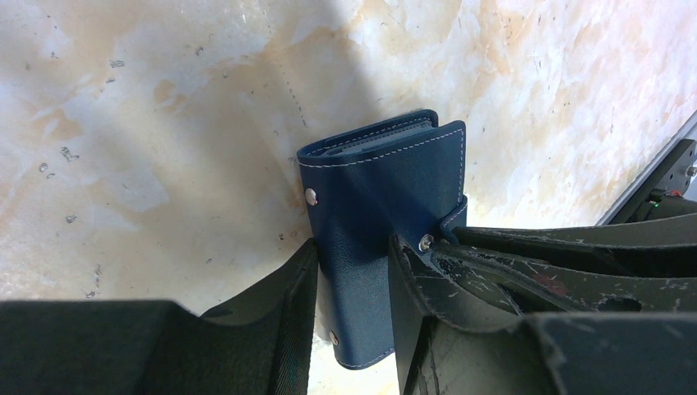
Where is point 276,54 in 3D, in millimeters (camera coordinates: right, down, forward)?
(-26, -48, 120)

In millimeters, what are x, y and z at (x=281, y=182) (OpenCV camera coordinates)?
(-28, -6, 136)

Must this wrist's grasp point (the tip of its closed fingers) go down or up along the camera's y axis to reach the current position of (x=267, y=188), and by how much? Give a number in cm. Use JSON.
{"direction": "up", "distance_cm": 2.3}

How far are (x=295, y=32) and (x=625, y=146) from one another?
1.015 feet

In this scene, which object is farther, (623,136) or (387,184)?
(623,136)

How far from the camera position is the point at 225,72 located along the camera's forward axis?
113 mm

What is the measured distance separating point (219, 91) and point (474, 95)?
0.125 metres

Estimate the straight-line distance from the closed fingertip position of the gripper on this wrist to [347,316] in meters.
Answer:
0.032

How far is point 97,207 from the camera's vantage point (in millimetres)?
105

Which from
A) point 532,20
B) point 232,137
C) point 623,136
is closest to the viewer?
point 232,137

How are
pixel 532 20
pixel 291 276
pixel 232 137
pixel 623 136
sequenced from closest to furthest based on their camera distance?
pixel 291 276 < pixel 232 137 < pixel 532 20 < pixel 623 136

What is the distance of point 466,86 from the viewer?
0.571 feet

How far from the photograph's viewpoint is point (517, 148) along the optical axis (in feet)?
0.703

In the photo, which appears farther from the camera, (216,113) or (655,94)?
(655,94)

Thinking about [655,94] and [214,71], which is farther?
[655,94]

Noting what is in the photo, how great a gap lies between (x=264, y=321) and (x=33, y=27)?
0.304ft

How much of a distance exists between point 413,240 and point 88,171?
0.121 metres

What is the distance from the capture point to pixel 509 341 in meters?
0.039

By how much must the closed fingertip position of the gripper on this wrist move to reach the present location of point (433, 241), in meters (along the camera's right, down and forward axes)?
(0.036, 0.001, 0.015)

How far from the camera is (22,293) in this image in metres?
0.102

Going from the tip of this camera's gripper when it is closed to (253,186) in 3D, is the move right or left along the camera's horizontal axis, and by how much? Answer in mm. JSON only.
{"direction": "left", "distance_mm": 37}

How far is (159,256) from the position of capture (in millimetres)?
119

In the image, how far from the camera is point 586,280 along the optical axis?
0.102 meters

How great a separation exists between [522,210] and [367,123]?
0.146m

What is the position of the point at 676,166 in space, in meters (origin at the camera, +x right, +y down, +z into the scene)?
(0.327, -0.031, 0.355)

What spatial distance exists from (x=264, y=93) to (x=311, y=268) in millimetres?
62

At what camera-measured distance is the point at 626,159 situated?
310 mm
